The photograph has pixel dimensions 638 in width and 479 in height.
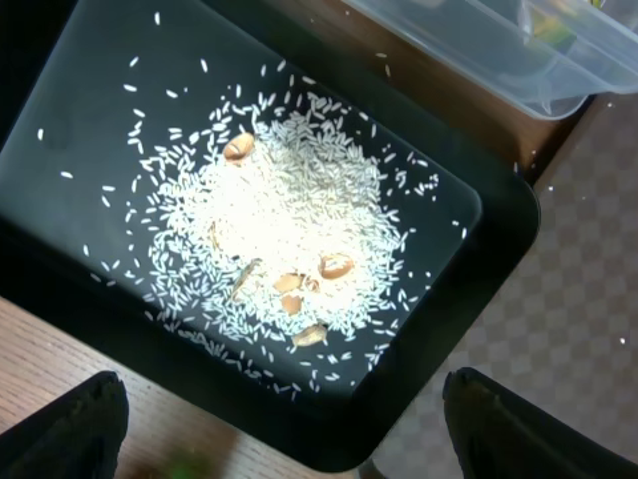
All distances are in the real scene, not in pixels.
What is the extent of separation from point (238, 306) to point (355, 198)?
3.61 inches

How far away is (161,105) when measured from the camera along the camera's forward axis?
0.23 m

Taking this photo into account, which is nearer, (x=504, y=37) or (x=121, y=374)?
(x=504, y=37)

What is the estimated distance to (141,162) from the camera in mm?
230

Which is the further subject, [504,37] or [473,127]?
[473,127]

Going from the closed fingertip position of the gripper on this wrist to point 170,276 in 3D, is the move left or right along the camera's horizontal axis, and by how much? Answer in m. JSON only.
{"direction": "left", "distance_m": 0.077}

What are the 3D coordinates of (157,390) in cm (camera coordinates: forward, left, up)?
(26.1, 10.1, -9.4)

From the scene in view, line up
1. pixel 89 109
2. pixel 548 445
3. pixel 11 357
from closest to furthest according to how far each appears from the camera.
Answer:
pixel 548 445, pixel 89 109, pixel 11 357

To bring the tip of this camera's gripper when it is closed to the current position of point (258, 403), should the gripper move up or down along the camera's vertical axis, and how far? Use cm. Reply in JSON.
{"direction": "down", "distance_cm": 6.4}

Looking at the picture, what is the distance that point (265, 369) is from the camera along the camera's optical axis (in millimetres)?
262

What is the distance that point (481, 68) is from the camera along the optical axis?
9.23 inches

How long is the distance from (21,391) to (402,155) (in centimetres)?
27.1

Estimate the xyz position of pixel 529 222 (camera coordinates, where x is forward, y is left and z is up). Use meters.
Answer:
(0.223, -0.104, 0.008)

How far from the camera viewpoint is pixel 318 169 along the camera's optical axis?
0.24 m

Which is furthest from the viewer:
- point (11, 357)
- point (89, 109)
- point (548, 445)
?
point (11, 357)

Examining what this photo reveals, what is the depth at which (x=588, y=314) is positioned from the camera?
0.903 ft

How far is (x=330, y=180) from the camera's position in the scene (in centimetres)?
24.1

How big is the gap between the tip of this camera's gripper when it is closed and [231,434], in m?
0.21

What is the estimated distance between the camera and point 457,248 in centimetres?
25.9

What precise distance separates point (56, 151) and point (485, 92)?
238 millimetres

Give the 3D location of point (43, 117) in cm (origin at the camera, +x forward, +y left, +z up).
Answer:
(22.0, 14.9, 6.6)

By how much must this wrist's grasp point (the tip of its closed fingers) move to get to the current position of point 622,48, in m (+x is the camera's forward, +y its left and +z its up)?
(0.048, -0.104, 0.094)

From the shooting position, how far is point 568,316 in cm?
27.4

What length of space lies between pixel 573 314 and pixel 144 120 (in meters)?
0.28

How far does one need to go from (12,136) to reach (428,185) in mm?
231

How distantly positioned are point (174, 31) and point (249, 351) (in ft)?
0.60
